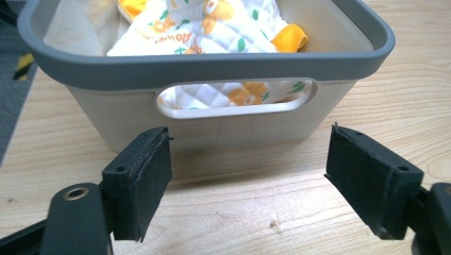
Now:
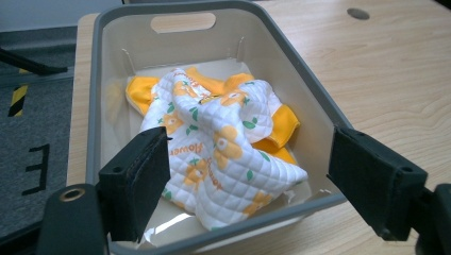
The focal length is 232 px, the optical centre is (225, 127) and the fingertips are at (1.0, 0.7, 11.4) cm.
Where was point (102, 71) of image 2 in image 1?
out of view
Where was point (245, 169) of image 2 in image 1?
[236, 36]
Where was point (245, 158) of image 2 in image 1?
[237, 21]
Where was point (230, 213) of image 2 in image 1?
[213, 91]
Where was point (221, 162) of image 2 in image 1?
[209, 26]
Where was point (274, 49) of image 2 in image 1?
out of view
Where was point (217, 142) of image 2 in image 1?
[207, 6]
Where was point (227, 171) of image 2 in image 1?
[214, 36]
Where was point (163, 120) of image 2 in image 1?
[153, 24]
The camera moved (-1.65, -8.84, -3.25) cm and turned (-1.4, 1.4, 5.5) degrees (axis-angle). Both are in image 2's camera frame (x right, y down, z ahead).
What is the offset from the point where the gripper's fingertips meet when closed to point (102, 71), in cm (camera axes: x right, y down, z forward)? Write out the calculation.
Same point in image 1: out of view, so can't triangulate
Depth by eye ≈ 21.3 cm
Right of the camera = (x - centre x) · depth / focal length = (102 - 225) · 21.3 / 232 = -11.3 cm
Down from the camera = (y - centre y) · depth / focal length = (71 - 127) · 21.3 / 232 = -5.1 cm
From the fingertips = (right, down, depth) - fingertips = (-11.3, -5.1, 21.3) - (1.0, 0.7, 11.4) = (-12.3, -5.8, 9.9) cm
Is that point where the fingertips would close? no
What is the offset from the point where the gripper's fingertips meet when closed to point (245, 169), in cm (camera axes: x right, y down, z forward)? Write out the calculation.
Same point in image 1: (236, 36)
Lens distortion: small
Corrected for the turn = (236, 36) rotated by (1.4, -1.4, -5.5) degrees = (221, 29)
Parallax in y = 29 - 169 = -140 px
Pixels from centre = 29 - 127 = -98 px
Depth = (focal length · move down - pixels from centre · move ahead) / parallax = (232 · (-8.84) - (-98) · (-3.25)) / (-140) = (-2050.88 - 318.5) / (-140) = -2369.38 / (-140) = 16.9 cm
Right of the camera = (x - centre x) · depth / focal length = (245 - 225) · 16.9 / 232 = 1.5 cm
Down from the camera = (y - centre y) · depth / focal length = (169 - 127) · 16.9 / 232 = 3.1 cm
From the fingertips = (right, down, depth) - fingertips = (1.5, 3.1, 16.9) - (1.0, 0.7, 11.4) = (0.5, 2.4, 5.5) cm
Is that point where the fingertips would close? no
